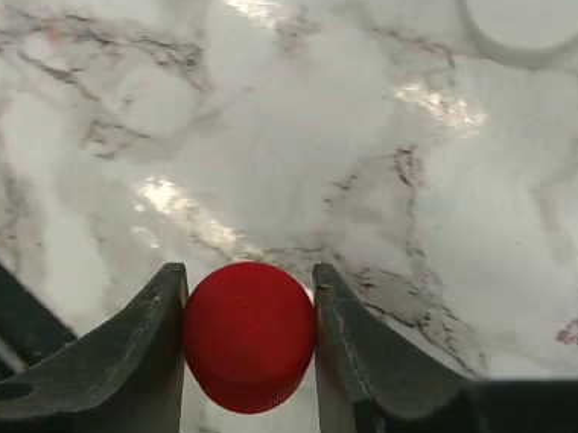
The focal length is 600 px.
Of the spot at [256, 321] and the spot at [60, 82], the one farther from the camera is the spot at [60, 82].
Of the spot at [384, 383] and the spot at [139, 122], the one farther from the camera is the spot at [139, 122].
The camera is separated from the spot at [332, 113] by 199 millimetres.
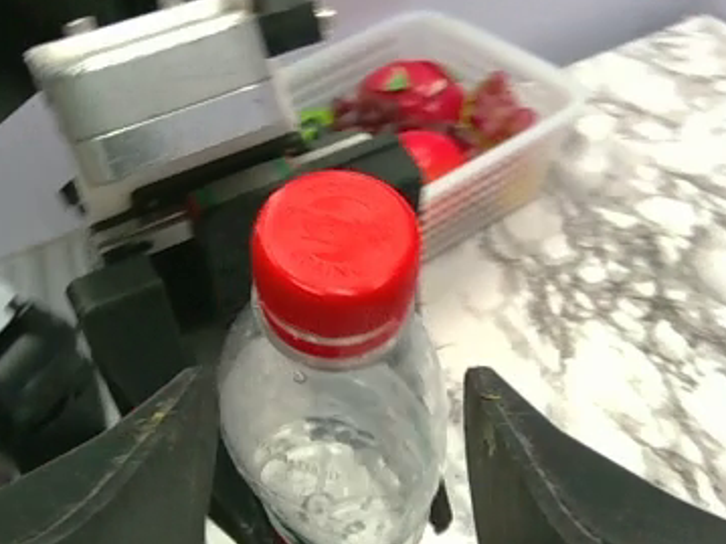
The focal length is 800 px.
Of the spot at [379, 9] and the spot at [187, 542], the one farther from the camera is the spot at [379, 9].
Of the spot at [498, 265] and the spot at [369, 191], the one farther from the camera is the spot at [498, 265].
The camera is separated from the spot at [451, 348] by 623 millimetres.
